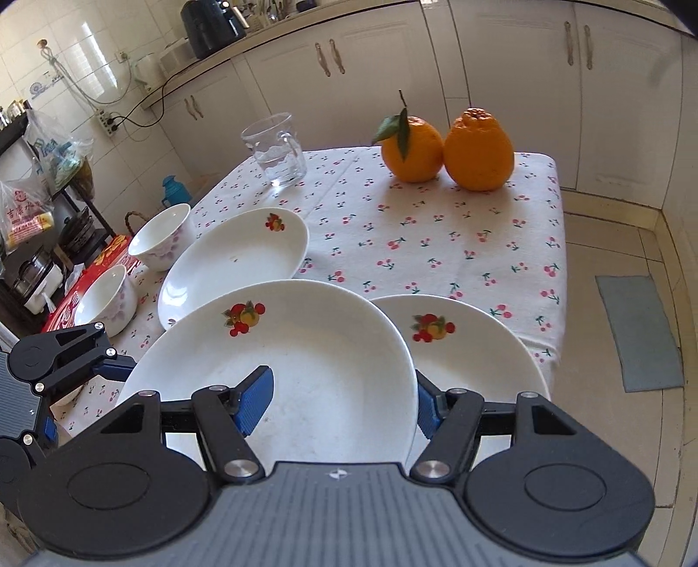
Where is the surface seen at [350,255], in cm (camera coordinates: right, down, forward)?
(1.2, -4.3, 31.6)

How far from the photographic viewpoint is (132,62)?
1.190 metres

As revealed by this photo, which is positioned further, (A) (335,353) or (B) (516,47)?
(B) (516,47)

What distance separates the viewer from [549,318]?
207 millimetres

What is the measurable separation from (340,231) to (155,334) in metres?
0.246

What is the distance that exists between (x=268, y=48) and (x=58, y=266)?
1264 millimetres

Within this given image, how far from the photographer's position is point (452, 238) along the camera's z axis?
29.0 centimetres

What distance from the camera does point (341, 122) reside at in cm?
113.3

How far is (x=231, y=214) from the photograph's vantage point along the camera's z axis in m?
0.460

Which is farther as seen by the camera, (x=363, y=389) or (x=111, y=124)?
(x=111, y=124)

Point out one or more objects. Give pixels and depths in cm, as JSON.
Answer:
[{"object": "cherry-print worktop", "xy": [436, 227], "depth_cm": 30.7}, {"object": "fruit-print plate", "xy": [306, 349], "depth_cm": 17.0}]

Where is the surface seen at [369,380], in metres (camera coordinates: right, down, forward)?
(0.014, 0.036, 0.141)

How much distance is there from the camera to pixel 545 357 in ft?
0.623

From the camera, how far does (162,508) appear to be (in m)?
0.042

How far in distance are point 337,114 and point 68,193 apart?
138.7 cm

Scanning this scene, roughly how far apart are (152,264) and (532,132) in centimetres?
109.2

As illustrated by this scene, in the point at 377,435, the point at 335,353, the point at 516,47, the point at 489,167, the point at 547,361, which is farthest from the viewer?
the point at 516,47

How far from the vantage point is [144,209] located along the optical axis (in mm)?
1594
